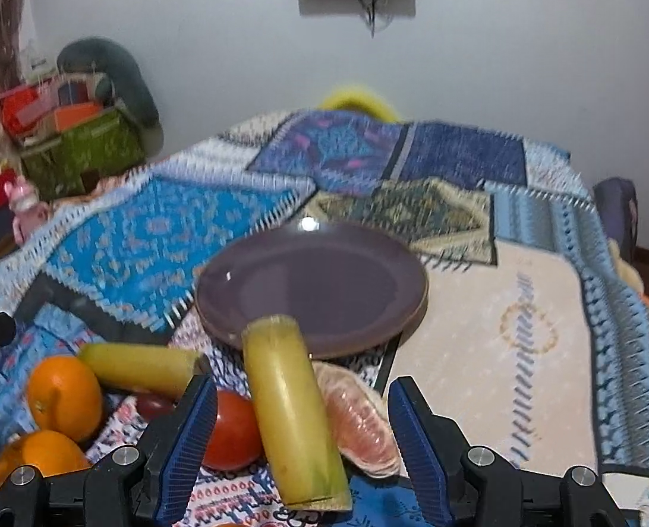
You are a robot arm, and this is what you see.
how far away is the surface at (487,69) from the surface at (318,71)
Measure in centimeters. 61.9 cm
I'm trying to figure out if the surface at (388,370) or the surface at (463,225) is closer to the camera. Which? the surface at (388,370)
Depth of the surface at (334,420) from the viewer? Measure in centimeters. 19.2 cm
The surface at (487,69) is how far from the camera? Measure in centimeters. 109.1 cm
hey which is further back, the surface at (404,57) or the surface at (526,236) the surface at (404,57)
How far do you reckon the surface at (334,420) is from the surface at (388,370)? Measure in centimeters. 6.5 cm
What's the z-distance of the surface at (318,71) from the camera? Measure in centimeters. 125.6 cm
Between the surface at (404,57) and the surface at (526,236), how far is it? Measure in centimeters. 102.7 cm
